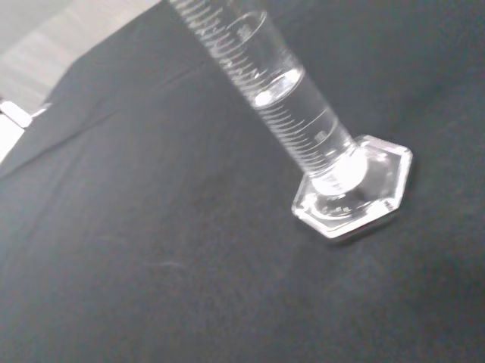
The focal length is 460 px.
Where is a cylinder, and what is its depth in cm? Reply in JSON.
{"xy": [238, 33], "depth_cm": 17.2}
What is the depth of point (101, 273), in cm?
32.8
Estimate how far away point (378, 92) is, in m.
0.273
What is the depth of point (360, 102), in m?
0.278
